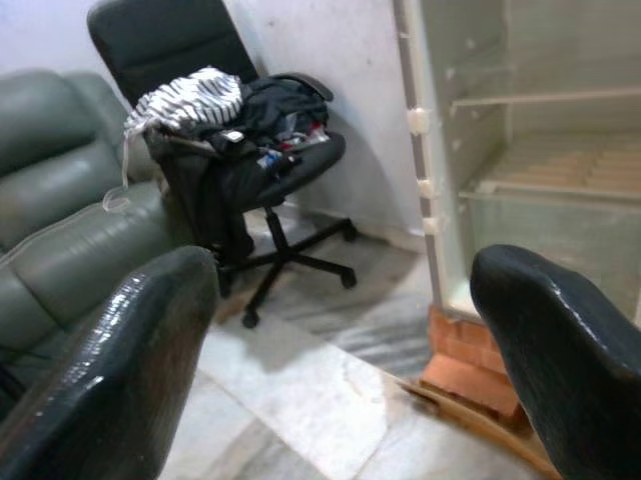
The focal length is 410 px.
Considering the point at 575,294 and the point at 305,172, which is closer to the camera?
the point at 575,294

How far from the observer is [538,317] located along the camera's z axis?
2.91 inches

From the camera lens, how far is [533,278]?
7.7 centimetres

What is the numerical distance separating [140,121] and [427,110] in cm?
85.2

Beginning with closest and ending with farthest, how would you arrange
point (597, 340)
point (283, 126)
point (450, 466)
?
1. point (597, 340)
2. point (450, 466)
3. point (283, 126)

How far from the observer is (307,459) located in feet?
3.011

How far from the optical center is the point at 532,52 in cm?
80.6

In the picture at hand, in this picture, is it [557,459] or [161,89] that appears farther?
[161,89]

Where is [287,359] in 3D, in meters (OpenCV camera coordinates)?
(-0.092, 0.347, 1.189)

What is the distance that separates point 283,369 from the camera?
3.805ft

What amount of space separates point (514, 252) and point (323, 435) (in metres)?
0.981

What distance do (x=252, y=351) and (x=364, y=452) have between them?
1.602 feet

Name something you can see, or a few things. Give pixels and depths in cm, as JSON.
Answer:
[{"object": "bare inner shelves", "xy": [541, 160], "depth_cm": 77.8}, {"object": "red bricks", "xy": [465, 365], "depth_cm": 93.1}]

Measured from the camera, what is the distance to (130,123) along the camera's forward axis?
1194 mm

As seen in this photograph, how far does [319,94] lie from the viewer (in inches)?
50.23

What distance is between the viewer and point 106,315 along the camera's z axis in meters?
0.065

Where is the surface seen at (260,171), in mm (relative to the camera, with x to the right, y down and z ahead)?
(-159, -188, 1109)

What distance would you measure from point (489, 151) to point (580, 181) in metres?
0.208
